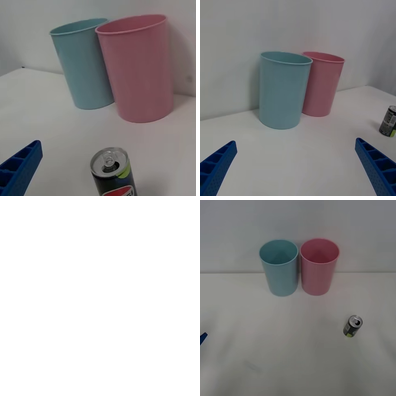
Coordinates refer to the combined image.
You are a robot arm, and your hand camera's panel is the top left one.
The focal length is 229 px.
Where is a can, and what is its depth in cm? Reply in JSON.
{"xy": [116, 188], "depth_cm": 28.7}
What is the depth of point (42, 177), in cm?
43.3
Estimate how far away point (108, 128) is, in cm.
54.1
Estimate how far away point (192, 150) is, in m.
0.428
